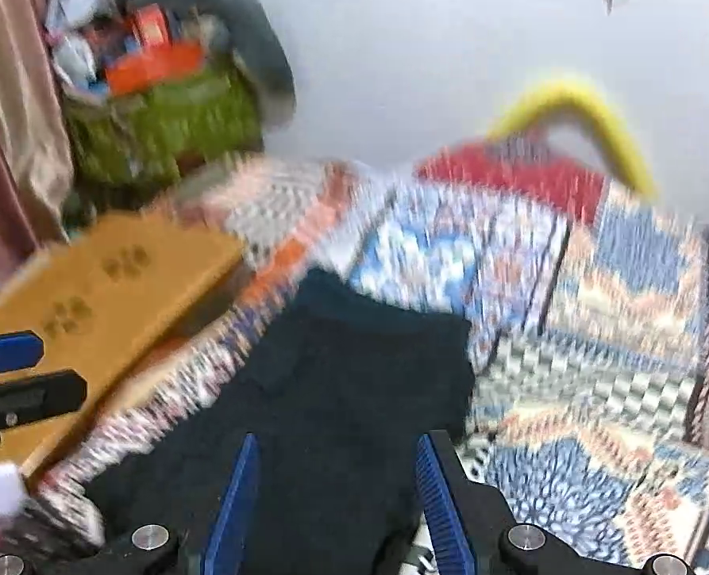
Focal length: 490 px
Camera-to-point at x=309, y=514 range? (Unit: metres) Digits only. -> 0.29
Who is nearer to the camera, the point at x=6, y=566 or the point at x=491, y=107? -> point at x=6, y=566
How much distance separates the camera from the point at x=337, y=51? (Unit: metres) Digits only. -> 1.39
